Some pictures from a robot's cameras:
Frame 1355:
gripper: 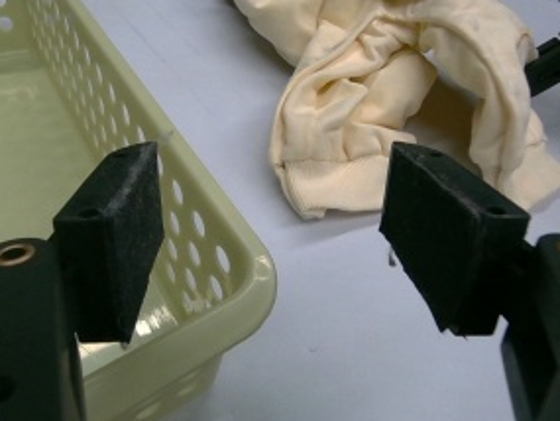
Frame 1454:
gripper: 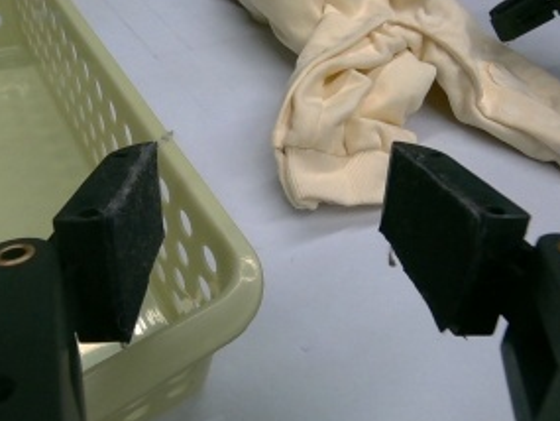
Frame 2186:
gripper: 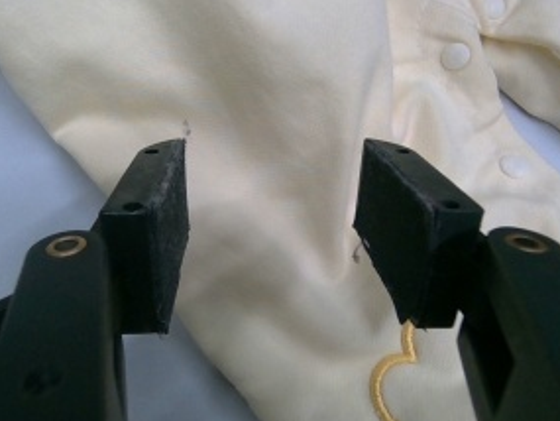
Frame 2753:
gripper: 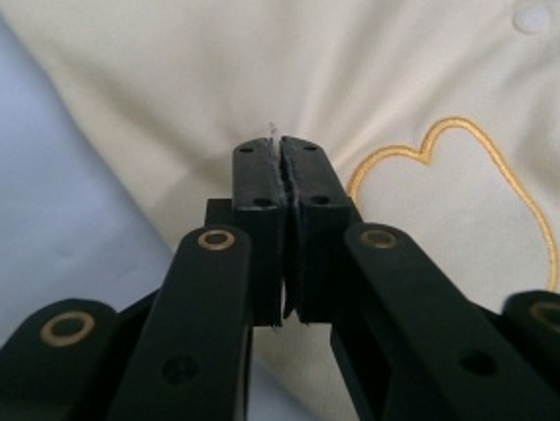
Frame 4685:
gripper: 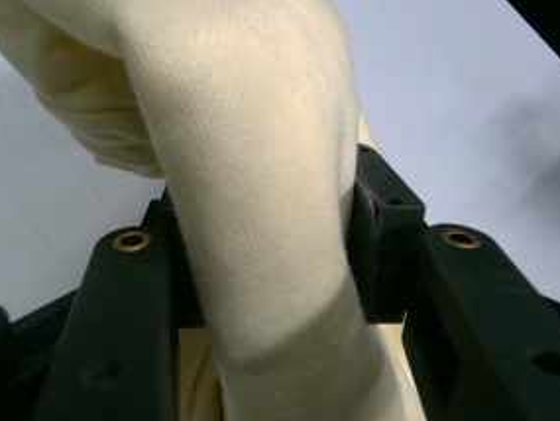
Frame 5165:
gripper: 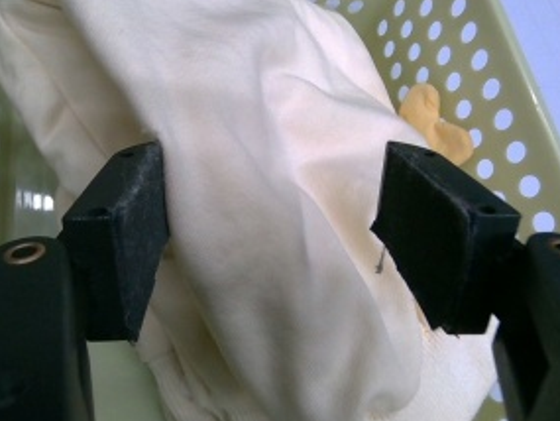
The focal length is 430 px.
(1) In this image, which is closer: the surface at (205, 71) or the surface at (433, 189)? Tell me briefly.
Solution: That's the surface at (433, 189).
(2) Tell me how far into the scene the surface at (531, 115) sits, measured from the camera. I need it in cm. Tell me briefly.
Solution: 18.4 centimetres, roughly.
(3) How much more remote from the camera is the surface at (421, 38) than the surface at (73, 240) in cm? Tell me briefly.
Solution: The surface at (421, 38) is farther by 16.3 centimetres.
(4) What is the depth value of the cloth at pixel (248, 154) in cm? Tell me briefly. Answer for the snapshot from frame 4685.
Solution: Its depth is about 6.8 centimetres.
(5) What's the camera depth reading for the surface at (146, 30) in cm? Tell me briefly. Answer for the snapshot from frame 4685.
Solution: The depth is 6.3 centimetres.
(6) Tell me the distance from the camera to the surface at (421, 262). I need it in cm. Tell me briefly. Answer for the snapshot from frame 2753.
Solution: The surface at (421, 262) sits about 7.6 centimetres away.
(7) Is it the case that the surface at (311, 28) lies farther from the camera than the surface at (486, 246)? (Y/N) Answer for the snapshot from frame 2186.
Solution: Y.
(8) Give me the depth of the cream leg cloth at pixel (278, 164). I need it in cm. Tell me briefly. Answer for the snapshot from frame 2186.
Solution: I'd say 14.3 centimetres.
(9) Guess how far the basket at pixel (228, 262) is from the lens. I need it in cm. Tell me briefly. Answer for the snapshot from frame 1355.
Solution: 13.4 centimetres from the camera.
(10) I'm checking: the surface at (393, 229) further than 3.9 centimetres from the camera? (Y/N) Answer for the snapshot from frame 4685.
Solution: Y.
